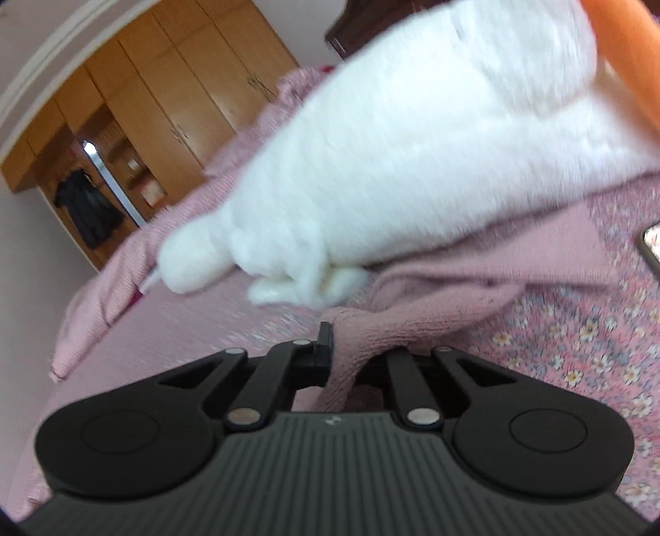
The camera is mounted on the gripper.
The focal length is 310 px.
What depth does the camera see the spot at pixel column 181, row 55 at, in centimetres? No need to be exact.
Estimated at 202 centimetres.
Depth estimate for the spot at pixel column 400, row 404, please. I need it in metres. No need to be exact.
The depth is 0.06 metres.
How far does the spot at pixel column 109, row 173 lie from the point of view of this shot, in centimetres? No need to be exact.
Depth: 254 centimetres.
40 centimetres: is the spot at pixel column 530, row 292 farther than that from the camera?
no
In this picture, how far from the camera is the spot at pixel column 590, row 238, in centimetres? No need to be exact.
About 15 centimetres.
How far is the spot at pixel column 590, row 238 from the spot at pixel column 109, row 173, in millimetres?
approx 3635 millimetres
